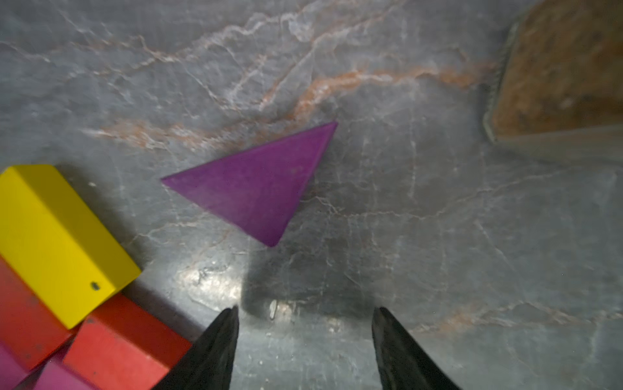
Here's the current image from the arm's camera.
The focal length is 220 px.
1. On the wrist camera, does the arm need to shift up or down to be pointed dead at the yellow brick near 56,243?
up
2. What forward distance along the approach axis separates the fingertips from the yellow brick near 56,243 in cm? Leave out the unit.
0.7
3. Where does the yellow brick near 56,243 sit laterally compared with the fingertips in cm? Leave out the unit. Positive means right.
-10.2
